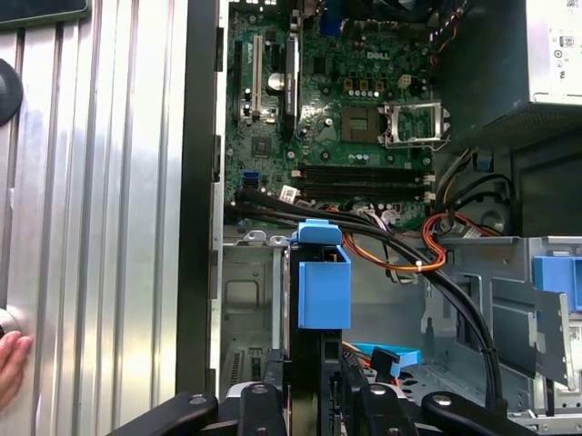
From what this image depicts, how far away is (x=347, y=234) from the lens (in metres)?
0.34

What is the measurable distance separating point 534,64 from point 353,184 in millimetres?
191

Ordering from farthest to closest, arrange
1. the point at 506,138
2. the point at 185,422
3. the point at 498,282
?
the point at 506,138 → the point at 498,282 → the point at 185,422

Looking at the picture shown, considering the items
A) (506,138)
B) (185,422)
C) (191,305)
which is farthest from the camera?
(506,138)

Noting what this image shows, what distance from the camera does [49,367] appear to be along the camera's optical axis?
37.9cm

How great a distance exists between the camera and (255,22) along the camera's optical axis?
403mm

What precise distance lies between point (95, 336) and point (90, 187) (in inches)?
6.38

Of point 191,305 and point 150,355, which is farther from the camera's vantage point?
point 150,355

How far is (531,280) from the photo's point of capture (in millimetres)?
264

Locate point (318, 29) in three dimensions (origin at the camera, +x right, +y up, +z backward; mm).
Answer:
(32, 222, -412)

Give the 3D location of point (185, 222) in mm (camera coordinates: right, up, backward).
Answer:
(-67, 0, -229)

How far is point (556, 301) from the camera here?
0.24 m

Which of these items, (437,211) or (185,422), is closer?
(185,422)

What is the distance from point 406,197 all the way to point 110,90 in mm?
354

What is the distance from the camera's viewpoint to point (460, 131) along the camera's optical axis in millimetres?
373

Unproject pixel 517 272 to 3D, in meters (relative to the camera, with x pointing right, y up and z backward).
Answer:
(0.177, -0.040, -0.278)

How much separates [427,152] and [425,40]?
0.442 ft

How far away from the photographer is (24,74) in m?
0.39

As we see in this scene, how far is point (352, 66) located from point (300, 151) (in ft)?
0.39

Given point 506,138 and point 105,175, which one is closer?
point 506,138

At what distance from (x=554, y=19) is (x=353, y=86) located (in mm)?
189

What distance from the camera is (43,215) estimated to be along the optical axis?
0.39m

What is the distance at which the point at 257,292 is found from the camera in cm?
40.0
